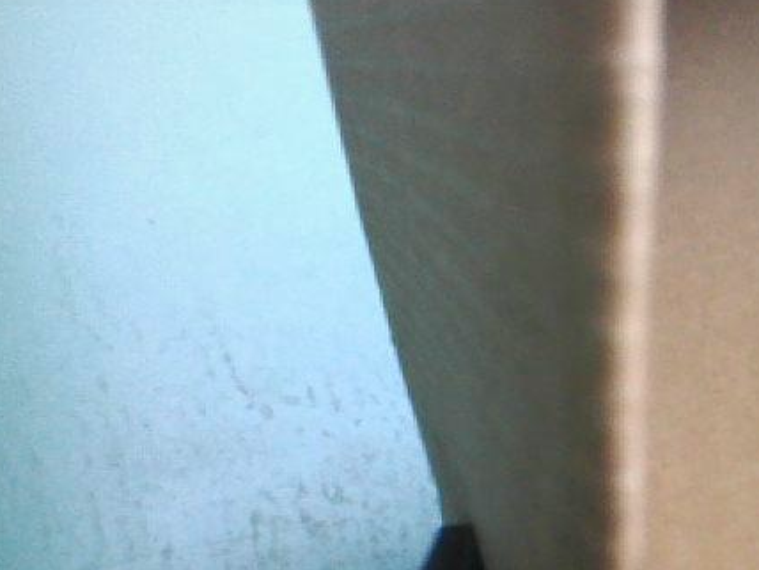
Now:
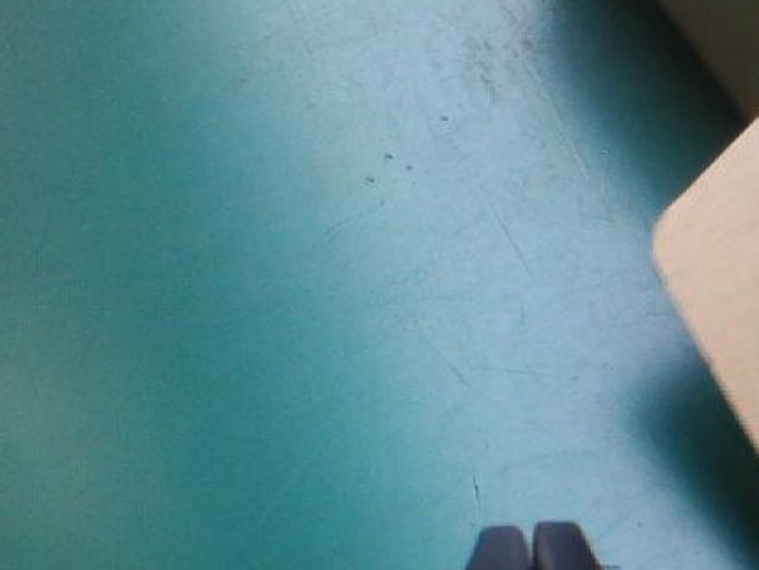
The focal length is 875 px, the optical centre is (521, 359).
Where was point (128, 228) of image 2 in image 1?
out of view
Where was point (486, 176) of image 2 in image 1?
out of view
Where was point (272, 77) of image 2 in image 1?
out of view
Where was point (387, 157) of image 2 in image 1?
out of view
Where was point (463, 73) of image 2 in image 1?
out of view
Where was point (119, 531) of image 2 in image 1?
out of view
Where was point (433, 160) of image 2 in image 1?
out of view
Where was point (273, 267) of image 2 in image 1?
out of view
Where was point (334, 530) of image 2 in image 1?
out of view
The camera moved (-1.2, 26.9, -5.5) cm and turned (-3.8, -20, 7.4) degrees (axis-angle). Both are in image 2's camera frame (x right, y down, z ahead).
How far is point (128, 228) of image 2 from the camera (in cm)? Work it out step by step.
Same point in image 1: out of view, so can't triangulate
Estimated depth ≈ 34.2 cm
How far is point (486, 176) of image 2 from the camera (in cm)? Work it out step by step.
Same point in image 1: out of view, so can't triangulate
Estimated depth ≈ 35.0 cm
